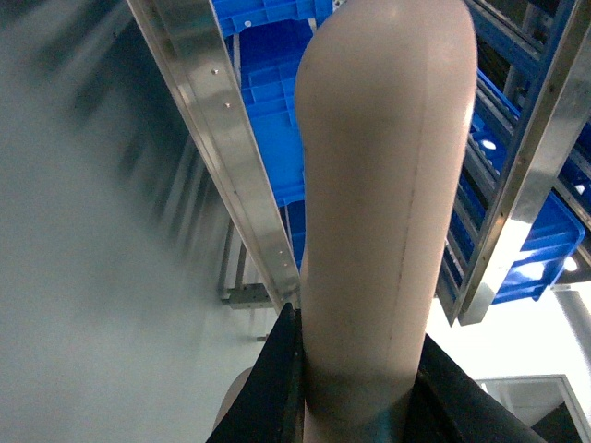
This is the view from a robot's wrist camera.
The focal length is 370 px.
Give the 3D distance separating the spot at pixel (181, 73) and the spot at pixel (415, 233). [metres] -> 0.555
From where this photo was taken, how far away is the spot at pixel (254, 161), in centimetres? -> 66.1
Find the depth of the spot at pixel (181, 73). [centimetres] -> 53.2
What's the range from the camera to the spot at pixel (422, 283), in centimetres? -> 6.5
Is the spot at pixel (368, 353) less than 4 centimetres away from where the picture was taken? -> No.
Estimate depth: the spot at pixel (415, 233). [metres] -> 0.062
